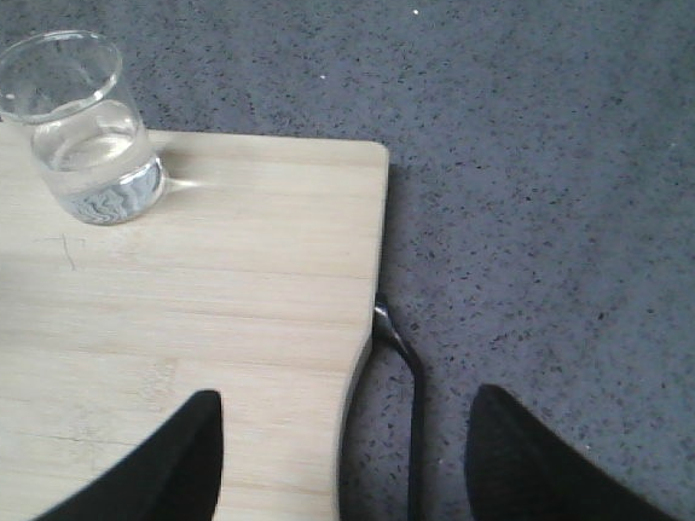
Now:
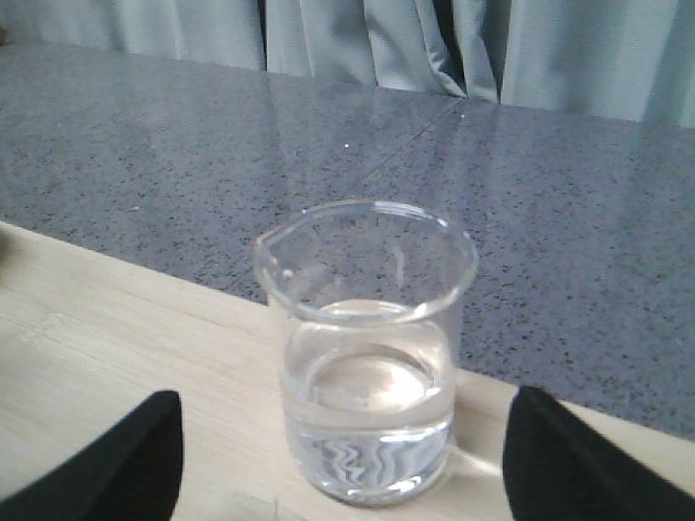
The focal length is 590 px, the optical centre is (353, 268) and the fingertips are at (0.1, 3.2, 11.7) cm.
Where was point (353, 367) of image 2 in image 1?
[86, 146]
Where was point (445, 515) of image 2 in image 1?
[165, 214]
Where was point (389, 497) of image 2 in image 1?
[131, 214]
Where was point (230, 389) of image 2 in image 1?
[11, 185]
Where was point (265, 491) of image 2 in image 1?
[54, 233]
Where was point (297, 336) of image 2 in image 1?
[37, 136]
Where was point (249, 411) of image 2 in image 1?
[29, 194]
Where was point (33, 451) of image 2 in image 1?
out of view
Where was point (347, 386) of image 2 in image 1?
[85, 159]
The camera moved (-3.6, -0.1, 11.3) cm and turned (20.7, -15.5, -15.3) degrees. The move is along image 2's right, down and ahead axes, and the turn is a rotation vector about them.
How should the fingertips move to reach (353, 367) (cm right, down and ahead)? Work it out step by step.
In image 1: (86, 146)
Lens distortion: small
With the camera's turn undone = (86, 146) rotated by (-20.7, 15.5, 15.3) degrees = (274, 322)
Shift in x = 274 − 353 = -79 px
Pixels from centre = 274 − 353 = -79 px
Depth = (focal length × move right − pixels from centre × move ahead) / shift = (590 × (-3.6) − (-79) × 11.3) / (-79) = (-2124 − (-892.7)) / (-79) = -1231.3 / (-79) = 15.6 cm
Right of the camera = (x − centre x) × depth / focal length = (353 − 353) × 15.6 / 590 = 0.0 cm
Down from the camera = (y − centre y) × depth / focal length = (367 − 268) × 15.6 / 590 = 2.6 cm
Offset = (right, down, depth) − fingertips = (0.0, 2.6, 15.6) − (0.1, 3.2, 11.7) = (-0.1, -0.6, 3.9) cm
Between the fingers? no
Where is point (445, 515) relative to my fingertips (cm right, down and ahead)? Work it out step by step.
In image 1: (165, 214)
Lens distortion: small
With the camera's turn undone = (165, 214) rotated by (-20.7, 15.5, 15.3) degrees = (320, 401)
Shift in x = 320 − 445 = -125 px
Pixels from centre = 320 − 353 = -33 px
Depth = (focal length × move right − pixels from centre × move ahead) / shift = (590 × (-3.6) − (-33) × 11.3) / (-125) = (-2124 − (-372.9)) / (-125) = -1751.1 / (-125) = 14.0 cm
Right of the camera = (x − centre x) × depth / focal length = (445 − 353) × 14.0 / 590 = 2.2 cm
Down from the camera = (y − centre y) × depth / focal length = (515 − 268) × 14.0 / 590 = 5.9 cm
Offset = (right, down, depth) − fingertips = (2.2, 5.9, 14.0) − (0.1, 3.2, 11.7) = (2.1, 2.7, 2.3) cm
Between the fingers? no
